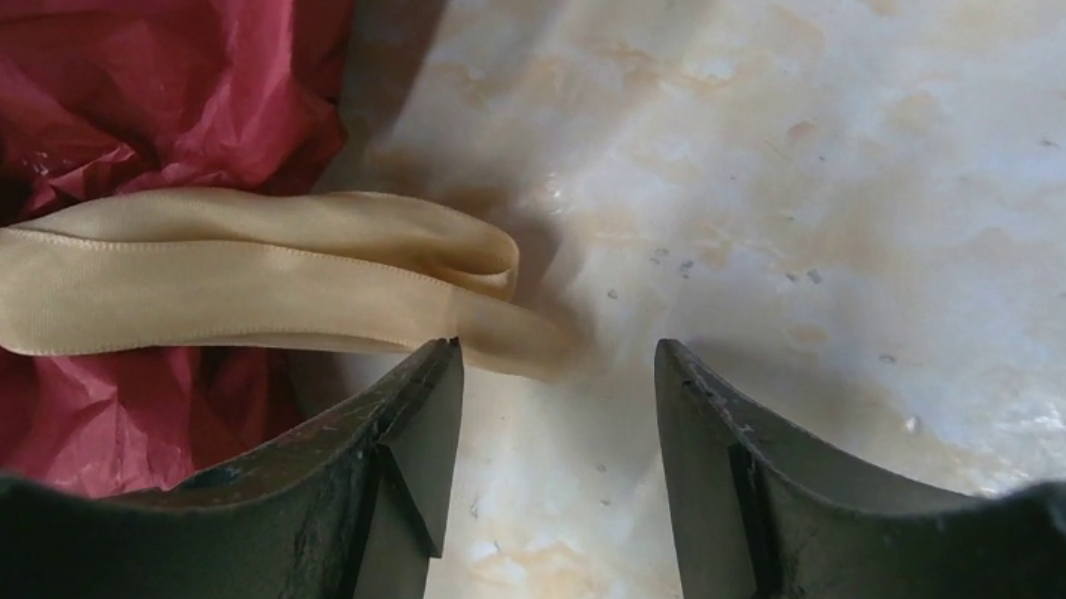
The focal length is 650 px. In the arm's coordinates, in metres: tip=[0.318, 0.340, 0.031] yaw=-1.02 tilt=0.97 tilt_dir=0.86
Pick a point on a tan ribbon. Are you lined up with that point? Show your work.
Tan ribbon: at (184, 267)
Spot straight below the gripper: (577, 348)
Gap right in the image ≈ -0.060 m
Gap up in the image ≈ 0.019 m
Image right, in the arm's axes = (cos(yaw), sin(yaw)) = (cos(-1.02), sin(-1.02)) = (0.523, -0.852)
Image up, in the arm's axes = (-sin(yaw), cos(yaw)) = (0.852, 0.523)
Move = gap right × image right + gap up × image up = -0.060 × (0.523, -0.852) + 0.019 × (0.852, 0.523) = (-0.015, 0.061) m
Target = tip + move = (0.318, 0.340) + (-0.015, 0.061) = (0.303, 0.401) m
Distance to move = √((-0.015)² + 0.061²) = 0.063 m
Lined up (within 0.02 m)? 0.063 ≥ 0.02, so no
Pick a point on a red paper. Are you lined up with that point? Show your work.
Red paper: at (144, 20)
Spot straight below the gripper: (577, 348)
Gap right in the image ≈ -0.045 m
Gap up in the image ≈ 0.059 m
Image right, in the arm's axes = (cos(yaw), sin(yaw)) = (cos(-1.02), sin(-1.02)) = (0.523, -0.852)
Image up, in the arm's axes = (-sin(yaw), cos(yaw)) = (0.852, 0.523)
Move = gap right × image right + gap up × image up = -0.045 × (0.523, -0.852) + 0.059 × (0.852, 0.523) = (0.027, 0.069) m
Target = tip + move = (0.318, 0.340) + (0.027, 0.069) = (0.345, 0.409) m
Distance to move = √(0.027² + 0.069²) = 0.074 m
Lined up (within 0.02 m)? 0.074 ≥ 0.02, so no
